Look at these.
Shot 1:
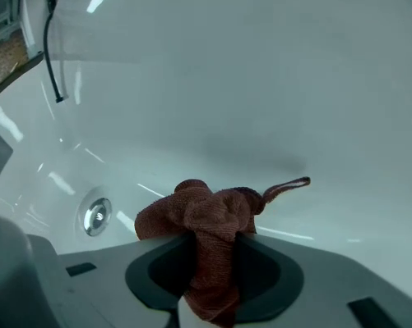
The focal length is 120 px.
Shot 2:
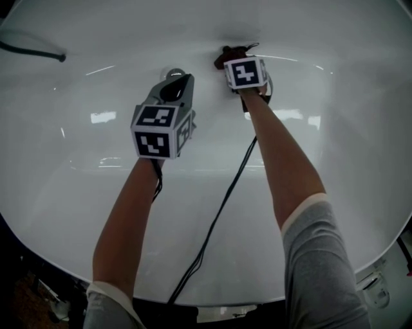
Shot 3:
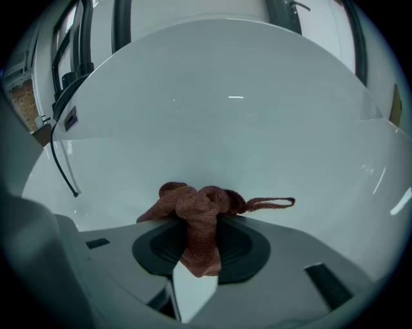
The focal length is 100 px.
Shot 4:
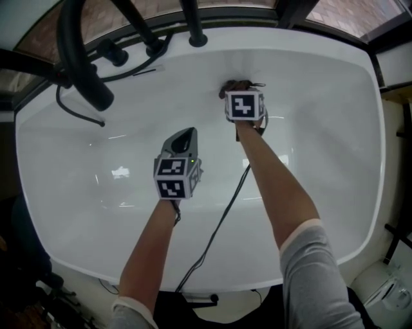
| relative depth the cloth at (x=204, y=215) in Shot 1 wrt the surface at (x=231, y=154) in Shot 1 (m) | -0.053 |
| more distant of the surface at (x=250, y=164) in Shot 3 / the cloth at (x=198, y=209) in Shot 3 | surface at (x=250, y=164) in Shot 3 |
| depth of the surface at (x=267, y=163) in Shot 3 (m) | 0.122 |
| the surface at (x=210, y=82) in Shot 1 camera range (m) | 0.134 |
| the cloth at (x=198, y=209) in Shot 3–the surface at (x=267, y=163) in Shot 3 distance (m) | 0.109 |
